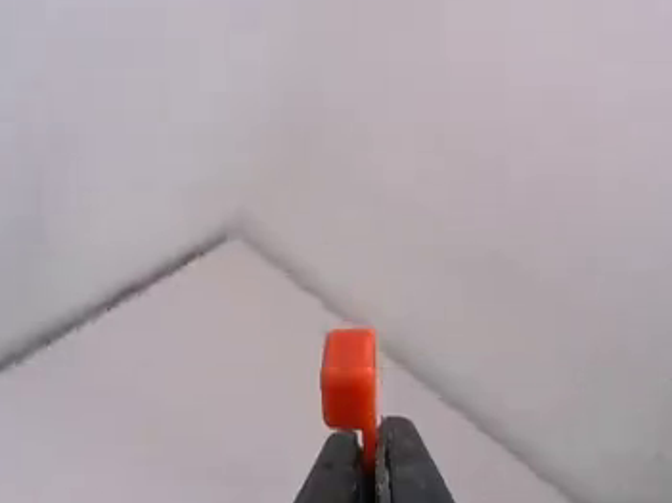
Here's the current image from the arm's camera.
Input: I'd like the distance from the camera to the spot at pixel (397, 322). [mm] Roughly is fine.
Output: Depth: 1063 millimetres.
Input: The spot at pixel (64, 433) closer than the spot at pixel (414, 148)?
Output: yes
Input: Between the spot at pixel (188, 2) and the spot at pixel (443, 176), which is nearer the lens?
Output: The spot at pixel (188, 2).
